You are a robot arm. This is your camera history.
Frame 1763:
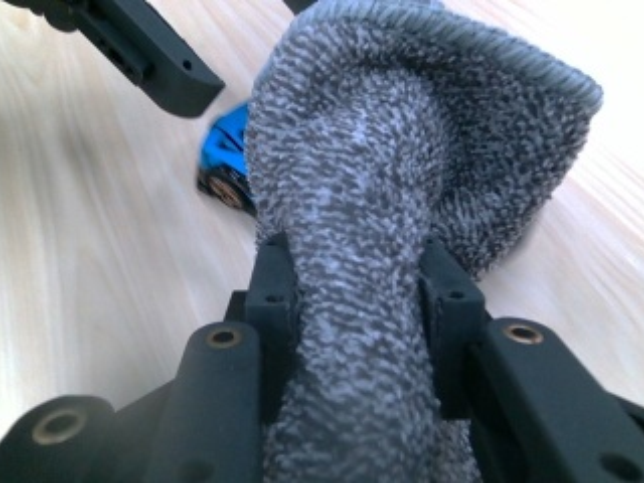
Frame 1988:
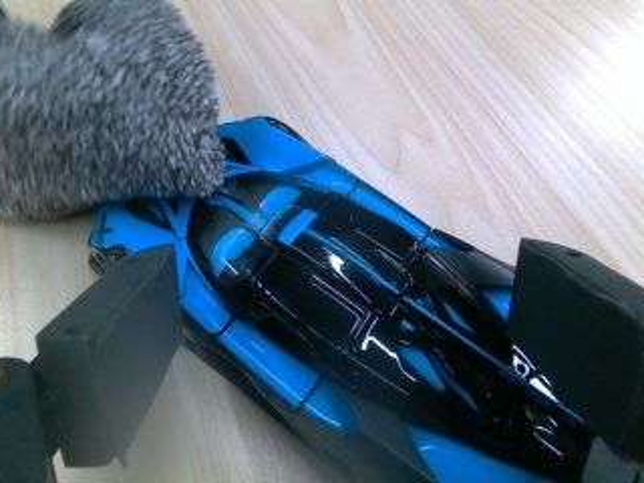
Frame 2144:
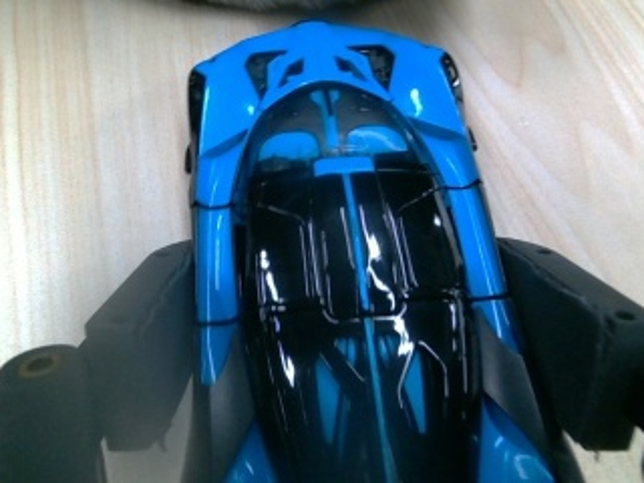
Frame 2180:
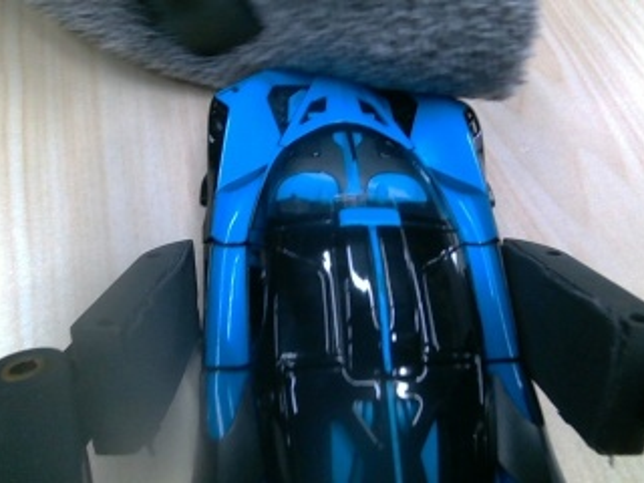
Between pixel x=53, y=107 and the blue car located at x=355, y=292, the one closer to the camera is the blue car located at x=355, y=292.
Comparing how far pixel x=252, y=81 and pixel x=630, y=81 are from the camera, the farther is pixel x=630, y=81.
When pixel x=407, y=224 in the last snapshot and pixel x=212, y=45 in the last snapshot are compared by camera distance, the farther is pixel x=212, y=45 in the last snapshot.
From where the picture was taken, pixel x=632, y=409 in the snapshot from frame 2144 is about 6.4 centimeters away.
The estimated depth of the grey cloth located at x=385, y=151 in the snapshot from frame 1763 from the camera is 8.4 centimeters.
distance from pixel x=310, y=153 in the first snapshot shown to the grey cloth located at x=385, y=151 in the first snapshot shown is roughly 1.4 centimeters
